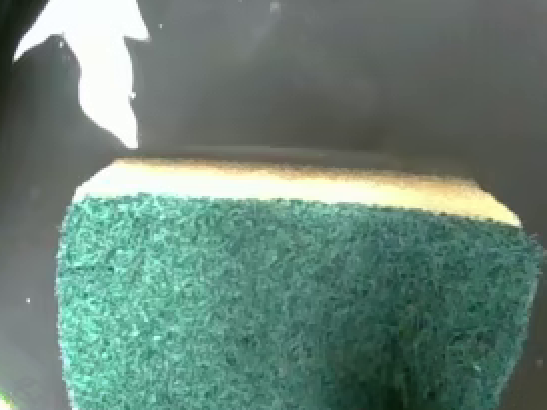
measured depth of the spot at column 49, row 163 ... 102 millimetres
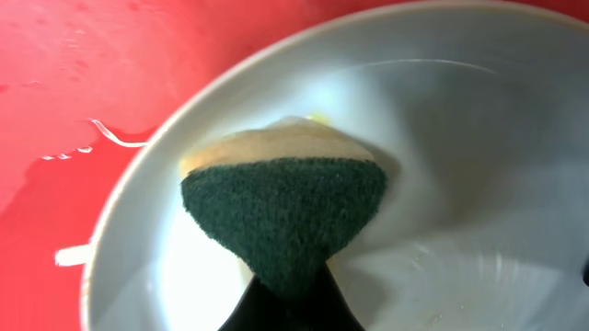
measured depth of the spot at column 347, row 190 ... 77 millimetres
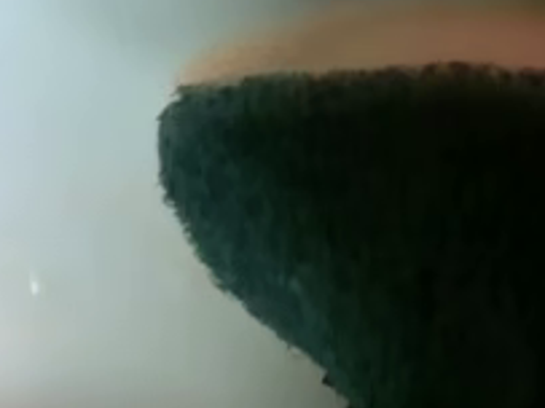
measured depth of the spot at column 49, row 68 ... 93 millimetres
